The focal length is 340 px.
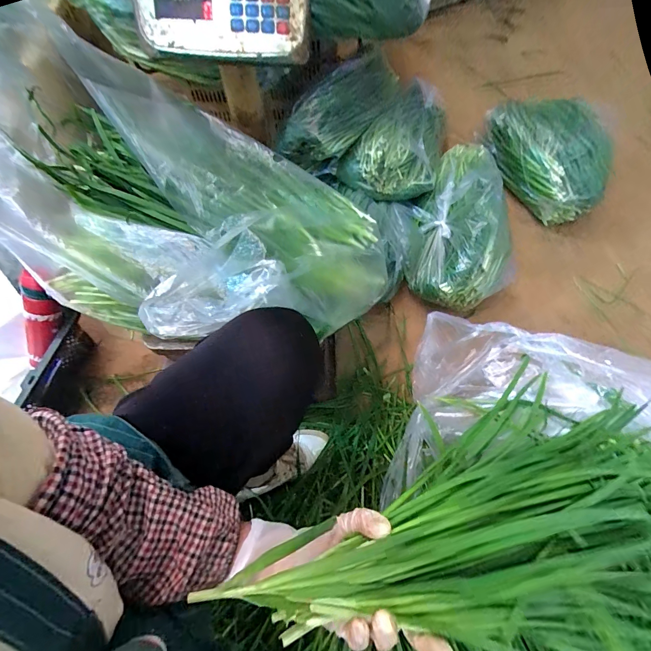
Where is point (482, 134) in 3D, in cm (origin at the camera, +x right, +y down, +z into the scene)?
(47.7, -58.1, 103.7)

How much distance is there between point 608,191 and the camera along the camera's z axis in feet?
3.379

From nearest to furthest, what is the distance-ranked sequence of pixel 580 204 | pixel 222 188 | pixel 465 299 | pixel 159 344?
1. pixel 222 188
2. pixel 159 344
3. pixel 465 299
4. pixel 580 204

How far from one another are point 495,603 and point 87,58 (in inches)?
30.67

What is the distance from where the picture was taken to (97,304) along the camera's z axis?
0.521 metres

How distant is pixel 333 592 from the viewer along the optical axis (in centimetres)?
27.2

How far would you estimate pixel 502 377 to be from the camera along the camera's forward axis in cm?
53.7

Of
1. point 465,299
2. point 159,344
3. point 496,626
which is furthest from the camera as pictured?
point 465,299

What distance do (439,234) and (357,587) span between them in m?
0.753

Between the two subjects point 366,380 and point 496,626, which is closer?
point 496,626

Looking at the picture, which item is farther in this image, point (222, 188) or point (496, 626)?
point (222, 188)

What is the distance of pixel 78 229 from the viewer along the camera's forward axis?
0.454m

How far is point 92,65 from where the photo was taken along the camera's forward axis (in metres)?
0.464

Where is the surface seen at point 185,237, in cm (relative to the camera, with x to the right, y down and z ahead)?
(-18.5, -11.6, 45.1)

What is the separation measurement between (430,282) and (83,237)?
0.649m

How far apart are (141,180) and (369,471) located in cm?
62.1

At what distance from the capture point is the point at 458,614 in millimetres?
286

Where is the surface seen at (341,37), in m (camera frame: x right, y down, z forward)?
(0.041, -0.745, 0.883)

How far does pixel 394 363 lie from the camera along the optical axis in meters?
0.870

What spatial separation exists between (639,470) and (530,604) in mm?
177

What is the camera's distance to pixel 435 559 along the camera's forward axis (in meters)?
0.295

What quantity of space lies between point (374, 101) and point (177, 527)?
1065mm

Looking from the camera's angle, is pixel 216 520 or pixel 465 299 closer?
pixel 216 520
